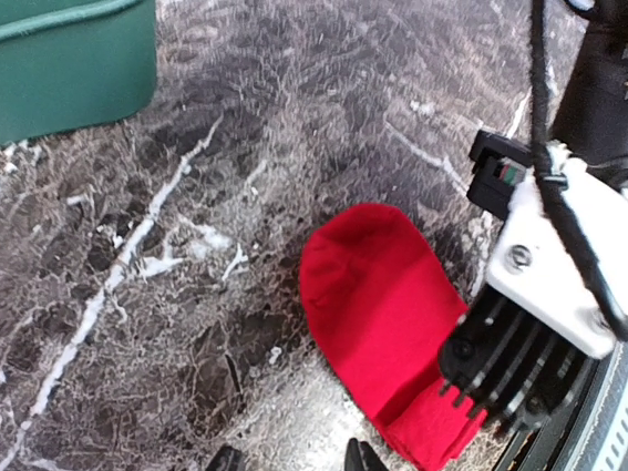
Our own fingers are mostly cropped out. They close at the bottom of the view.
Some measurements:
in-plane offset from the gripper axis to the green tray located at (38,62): left: 10 cm, up: 11 cm
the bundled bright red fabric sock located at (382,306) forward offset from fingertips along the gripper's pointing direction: 9 cm
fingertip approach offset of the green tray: 7 cm
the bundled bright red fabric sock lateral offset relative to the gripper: right: 4 cm
